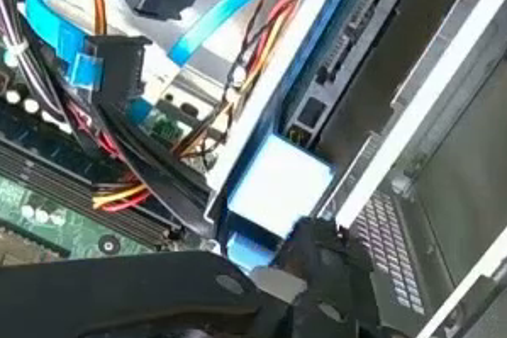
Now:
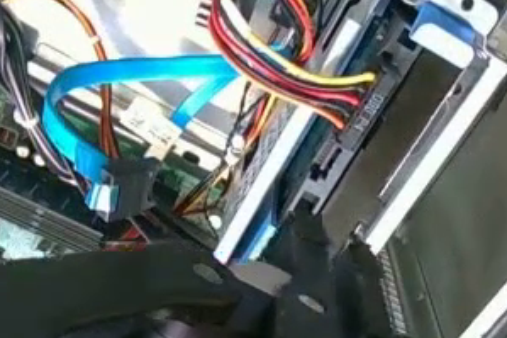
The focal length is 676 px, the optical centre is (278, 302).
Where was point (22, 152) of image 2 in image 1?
[13, 97]
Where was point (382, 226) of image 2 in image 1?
[393, 139]
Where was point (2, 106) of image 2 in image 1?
out of view
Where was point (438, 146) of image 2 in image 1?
[456, 45]
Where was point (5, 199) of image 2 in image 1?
out of view
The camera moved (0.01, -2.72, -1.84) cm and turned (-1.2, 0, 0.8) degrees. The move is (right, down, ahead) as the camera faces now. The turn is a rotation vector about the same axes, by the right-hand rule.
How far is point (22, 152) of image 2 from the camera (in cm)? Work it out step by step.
Match in image 1: (13, 97)
Lens distortion: small
Without the rotation = (13, 97) rotated by (1.2, 0, -0.8) degrees = (8, 85)
Shift in y = 85 - 152 = -67 px
Pixels from centre = 85 - 302 = -217 px
Depth = (focal length * move down - pixels from centre * move ahead) / shift = (676 * (-2.72) - (-217) * (-1.84)) / (-67) = (-1838.72 - 399.28) / (-67) = -2238 / (-67) = 33.4 cm
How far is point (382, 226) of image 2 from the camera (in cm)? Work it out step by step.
Match in image 1: (393, 139)
Lens distortion: small
Without the rotation = (393, 139) rotated by (1.2, 0, -0.8) degrees = (391, 122)
Shift in y = 122 - 226 = -104 px
Pixels from centre = 122 - 302 = -180 px
Depth = (focal length * move down - pixels from centre * move ahead) / shift = (676 * (-2.72) - (-180) * (-1.84)) / (-104) = (-1838.72 - 331.2) / (-104) = -2169.92 / (-104) = 20.9 cm
